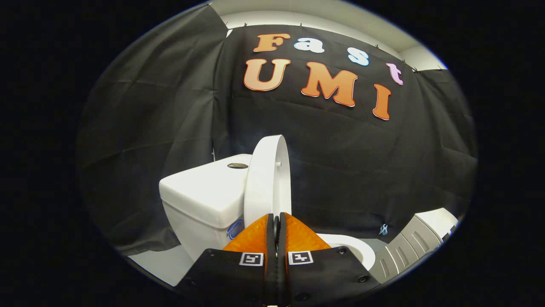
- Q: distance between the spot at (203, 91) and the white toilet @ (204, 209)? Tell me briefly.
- That's roughly 111.0 centimetres.
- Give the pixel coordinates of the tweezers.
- I don't see the tweezers anywhere in the frame.
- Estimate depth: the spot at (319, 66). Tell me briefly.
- Looks like 83.2 centimetres.
